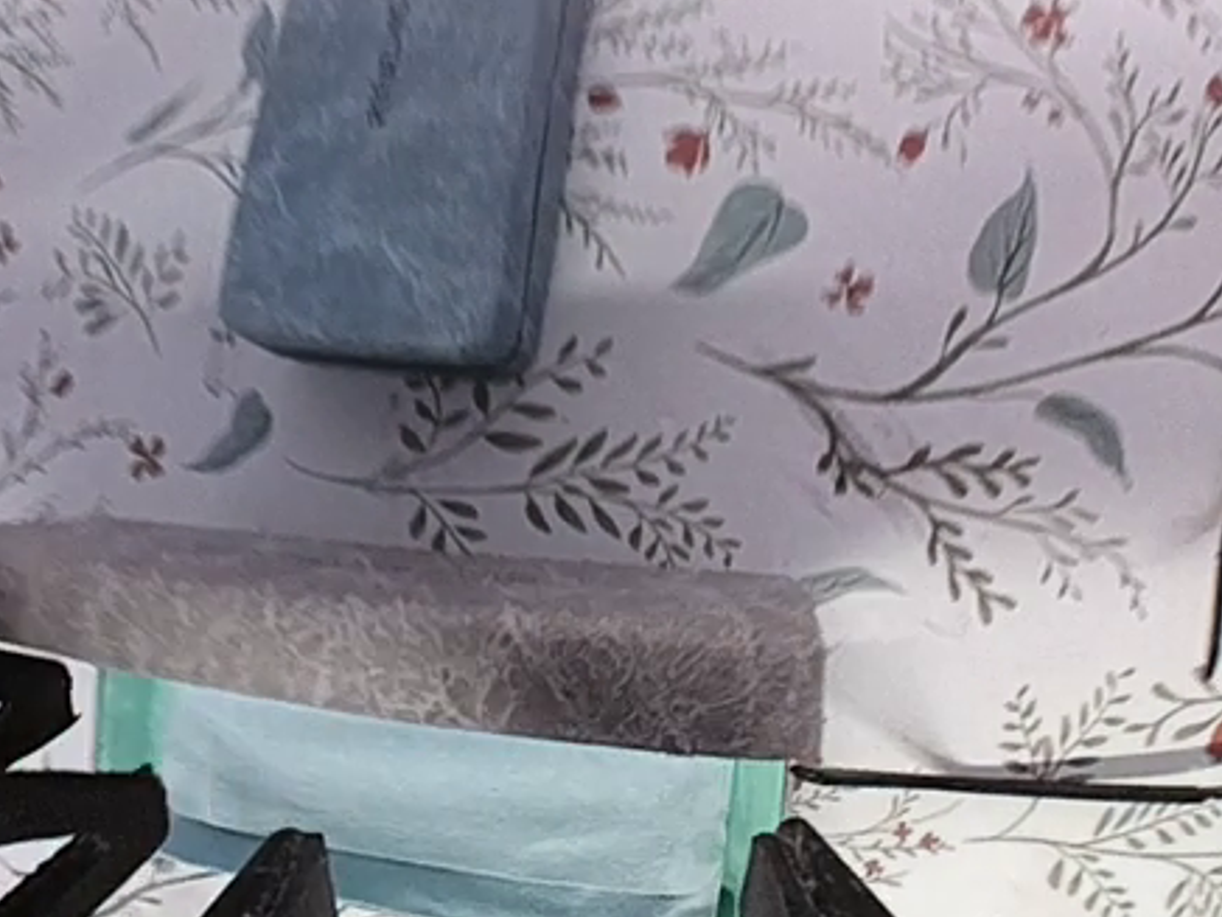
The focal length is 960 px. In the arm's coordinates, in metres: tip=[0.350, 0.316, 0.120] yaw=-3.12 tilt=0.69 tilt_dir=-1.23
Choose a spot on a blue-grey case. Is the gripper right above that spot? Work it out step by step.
Blue-grey case: pixel (393, 239)
Going straight down, the gripper lands at: (663, 726)
Error right in the image: about -0.046 m
Error up in the image: about 0.100 m
Image right, in the arm's axes = (cos(yaw), sin(yaw)) = (cos(-3.12), sin(-3.12)) = (-1.000, -0.022)
Image up, in the arm's axes = (-sin(yaw), cos(yaw)) = (0.022, -1.000)
Move = error right * image right + error up * image up = -0.046 * (-1.000, -0.022) + 0.100 * (0.022, -1.000) = (0.048, -0.099) m
Goal = tip + move = (0.350, 0.316) + (0.048, -0.099) = (0.398, 0.217) m
Distance to move = sqrt(0.048^2 + (-0.099)^2) = 0.110 m
Lined up (within 0.02 m)? 0.110 >= 0.02, so no
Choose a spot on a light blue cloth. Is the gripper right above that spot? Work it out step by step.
Light blue cloth: pixel (561, 842)
Going straight down, the gripper lands at: (663, 726)
Error right in the image: about -0.021 m
Error up in the image: about -0.025 m
Image right, in the arm's axes = (cos(yaw), sin(yaw)) = (cos(-3.12), sin(-3.12)) = (-1.000, -0.022)
Image up, in the arm's axes = (-sin(yaw), cos(yaw)) = (0.022, -1.000)
Move = error right * image right + error up * image up = -0.021 * (-1.000, -0.022) + (-0.025) * (0.022, -1.000) = (0.020, 0.025) m
Goal = tip + move = (0.350, 0.316) + (0.020, 0.025) = (0.370, 0.341) m
Distance to move = sqrt(0.020^2 + 0.025^2) = 0.032 m
Lined up (within 0.02 m)? 0.032 >= 0.02, so no
